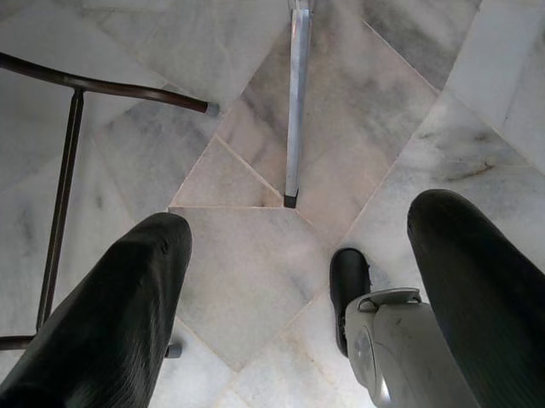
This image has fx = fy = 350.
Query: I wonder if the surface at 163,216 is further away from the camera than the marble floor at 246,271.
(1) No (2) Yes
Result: 1
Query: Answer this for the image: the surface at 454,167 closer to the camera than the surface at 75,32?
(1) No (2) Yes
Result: 2
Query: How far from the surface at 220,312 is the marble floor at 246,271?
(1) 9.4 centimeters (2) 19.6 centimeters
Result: 1
